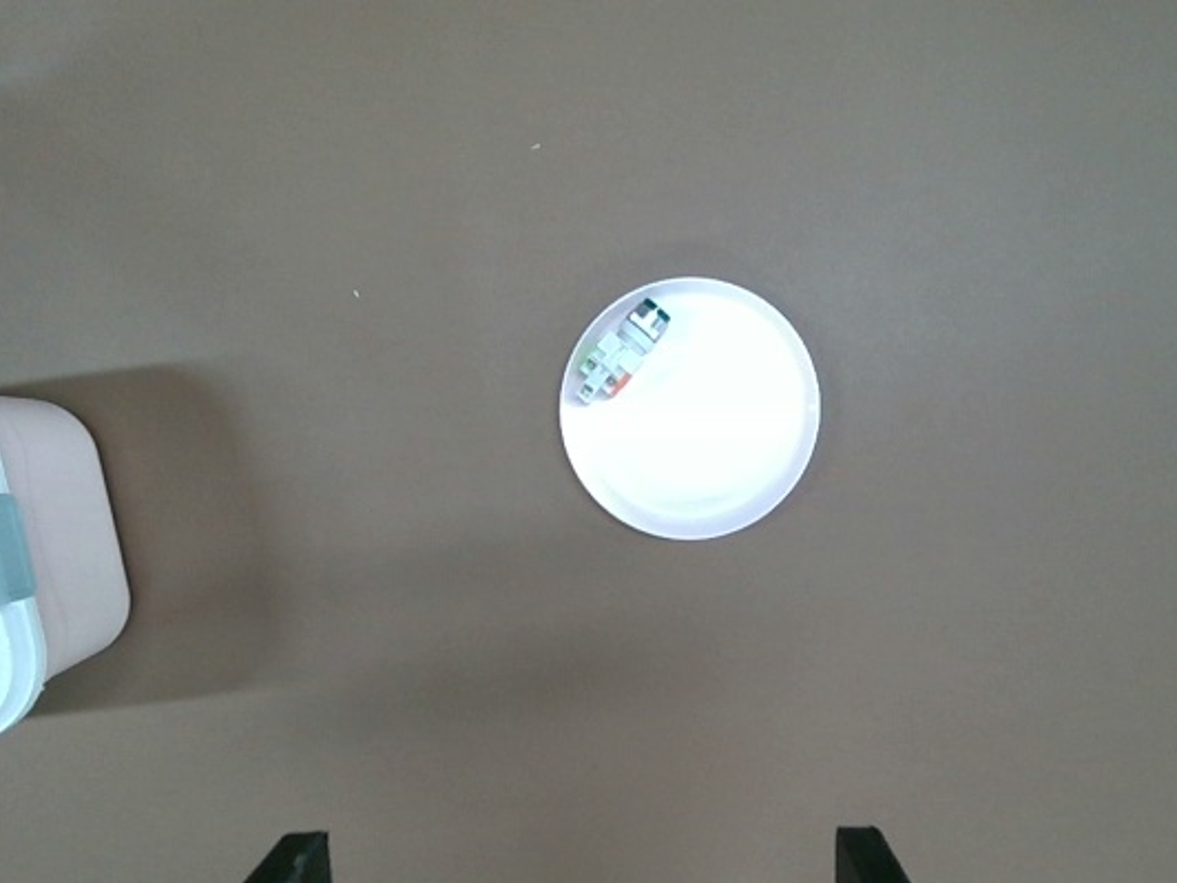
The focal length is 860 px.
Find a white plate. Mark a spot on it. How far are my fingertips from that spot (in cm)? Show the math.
Where the fingertips would meet: pixel (583, 846), depth ≈ 16.4 cm
White plate: pixel (695, 452), depth ≈ 62.5 cm
Forward = object depth - fingertip depth = 62.5 - 16.4 = 46.1 cm
Right of the fingertips ≈ 5.2 cm
Down from the fingertips ≈ -12.0 cm
Straight-line distance = √(forward² + right² + down²) = √(46.1² + 5.2² + (-12.0)²) = 47.9 cm
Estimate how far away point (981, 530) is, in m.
0.628
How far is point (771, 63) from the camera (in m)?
0.586
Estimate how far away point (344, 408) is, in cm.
63.7
